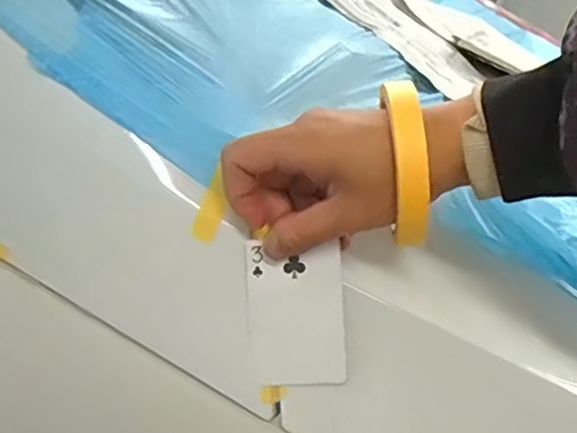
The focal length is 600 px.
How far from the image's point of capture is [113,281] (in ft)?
1.267

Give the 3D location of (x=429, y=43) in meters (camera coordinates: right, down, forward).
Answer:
(0.173, -0.213, 0.738)

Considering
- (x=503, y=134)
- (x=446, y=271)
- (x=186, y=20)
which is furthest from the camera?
(x=186, y=20)

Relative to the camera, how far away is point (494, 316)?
389 millimetres

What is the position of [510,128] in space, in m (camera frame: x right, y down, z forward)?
(0.113, -0.045, 0.306)

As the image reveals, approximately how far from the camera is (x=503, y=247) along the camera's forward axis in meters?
0.418

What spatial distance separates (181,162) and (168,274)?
74 millimetres

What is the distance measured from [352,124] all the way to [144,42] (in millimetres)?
170

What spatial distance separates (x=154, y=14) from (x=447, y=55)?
1.390 ft

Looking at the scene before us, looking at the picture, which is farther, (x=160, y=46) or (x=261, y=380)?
(x=160, y=46)

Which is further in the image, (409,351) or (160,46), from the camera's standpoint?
(160,46)

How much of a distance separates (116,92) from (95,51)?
0.033 metres

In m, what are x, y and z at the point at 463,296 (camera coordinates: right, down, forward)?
(0.114, 0.052, 0.391)

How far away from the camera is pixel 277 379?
0.360 m

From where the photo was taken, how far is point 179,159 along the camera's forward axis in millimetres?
381

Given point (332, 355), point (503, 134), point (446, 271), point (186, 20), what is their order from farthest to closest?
point (186, 20) > point (446, 271) > point (332, 355) > point (503, 134)

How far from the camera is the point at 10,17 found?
1.255 feet

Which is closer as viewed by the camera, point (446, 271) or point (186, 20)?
point (446, 271)

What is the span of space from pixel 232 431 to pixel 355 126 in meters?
0.194

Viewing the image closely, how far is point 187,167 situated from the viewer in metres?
0.382

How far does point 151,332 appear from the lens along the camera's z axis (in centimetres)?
37.7

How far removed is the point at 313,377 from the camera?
35.9 centimetres

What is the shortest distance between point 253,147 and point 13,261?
0.175 m
